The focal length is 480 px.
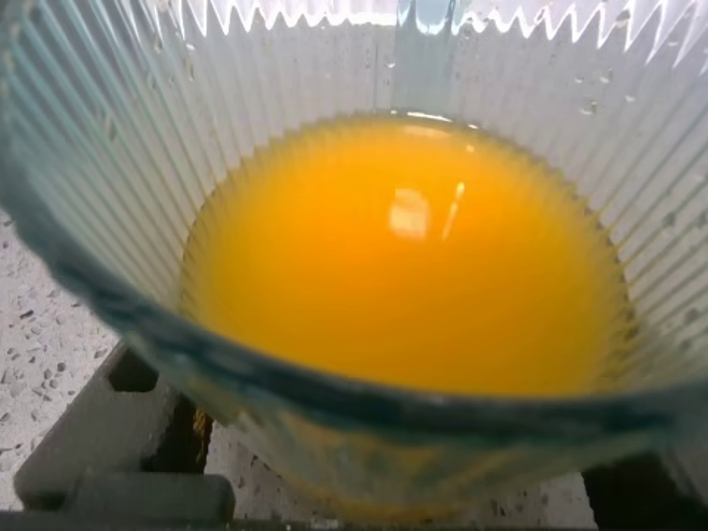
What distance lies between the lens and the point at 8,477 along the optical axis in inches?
4.71

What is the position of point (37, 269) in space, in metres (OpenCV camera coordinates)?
(-0.105, 0.001, 0.156)

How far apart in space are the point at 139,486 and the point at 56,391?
90 millimetres

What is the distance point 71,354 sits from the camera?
5.47 inches

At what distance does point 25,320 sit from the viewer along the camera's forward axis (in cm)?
14.5

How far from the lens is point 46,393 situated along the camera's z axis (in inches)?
5.20

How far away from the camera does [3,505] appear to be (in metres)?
0.116

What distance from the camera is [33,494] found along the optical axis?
62 millimetres

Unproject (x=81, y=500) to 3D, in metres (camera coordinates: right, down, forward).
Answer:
(-0.035, 0.030, 0.060)

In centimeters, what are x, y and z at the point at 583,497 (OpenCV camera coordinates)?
(5.7, 5.8, 11.9)

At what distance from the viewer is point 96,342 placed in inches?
5.55

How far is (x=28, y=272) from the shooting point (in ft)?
0.510

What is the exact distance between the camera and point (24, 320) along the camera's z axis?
145 mm
